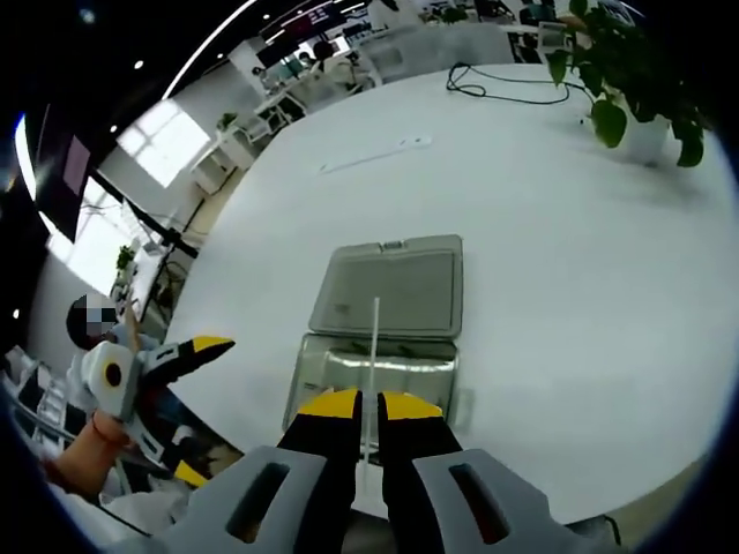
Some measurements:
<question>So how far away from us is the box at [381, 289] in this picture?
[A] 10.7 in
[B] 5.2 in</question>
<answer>A</answer>
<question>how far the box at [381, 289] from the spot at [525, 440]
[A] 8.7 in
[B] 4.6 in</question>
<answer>A</answer>
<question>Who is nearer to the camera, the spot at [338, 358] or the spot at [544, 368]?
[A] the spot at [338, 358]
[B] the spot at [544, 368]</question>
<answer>B</answer>
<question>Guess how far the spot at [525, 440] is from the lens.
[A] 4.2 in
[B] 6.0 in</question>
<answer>B</answer>
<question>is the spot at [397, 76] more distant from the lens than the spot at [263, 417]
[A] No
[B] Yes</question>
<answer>B</answer>
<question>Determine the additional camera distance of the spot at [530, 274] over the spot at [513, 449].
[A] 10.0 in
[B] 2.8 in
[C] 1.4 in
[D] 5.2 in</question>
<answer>B</answer>
